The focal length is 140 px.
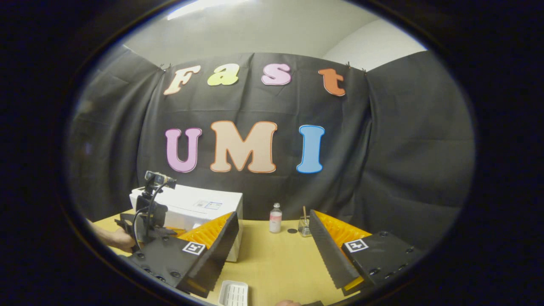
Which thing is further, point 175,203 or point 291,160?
point 291,160

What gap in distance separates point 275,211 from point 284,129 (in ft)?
1.607

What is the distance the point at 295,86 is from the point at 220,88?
471 mm

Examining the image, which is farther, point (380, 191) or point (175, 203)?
point (380, 191)

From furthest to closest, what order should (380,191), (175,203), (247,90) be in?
(247,90) > (380,191) > (175,203)

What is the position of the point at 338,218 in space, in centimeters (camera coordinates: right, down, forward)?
(45.4, 49.5, 77.7)

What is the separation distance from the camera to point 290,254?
1.405 ft

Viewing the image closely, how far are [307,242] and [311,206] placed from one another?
10.77 inches

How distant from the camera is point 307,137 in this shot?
0.737 m

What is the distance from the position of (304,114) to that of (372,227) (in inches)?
35.49

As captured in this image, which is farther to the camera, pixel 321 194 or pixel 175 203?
pixel 321 194

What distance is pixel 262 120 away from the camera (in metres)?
0.733

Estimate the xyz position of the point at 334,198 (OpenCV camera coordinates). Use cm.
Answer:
(39.3, 30.8, 76.4)

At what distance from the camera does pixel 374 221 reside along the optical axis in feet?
1.853

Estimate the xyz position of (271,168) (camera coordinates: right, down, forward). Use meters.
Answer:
(-0.008, 0.075, 0.738)

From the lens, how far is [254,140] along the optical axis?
73.2cm

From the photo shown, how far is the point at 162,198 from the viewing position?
366 millimetres

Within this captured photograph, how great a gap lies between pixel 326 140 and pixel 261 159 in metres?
0.392

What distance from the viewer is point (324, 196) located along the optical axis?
75.3 cm

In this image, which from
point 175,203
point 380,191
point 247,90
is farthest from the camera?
point 247,90

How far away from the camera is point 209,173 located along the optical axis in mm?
726

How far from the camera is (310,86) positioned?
2.389ft

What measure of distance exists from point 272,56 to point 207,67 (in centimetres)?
49.3
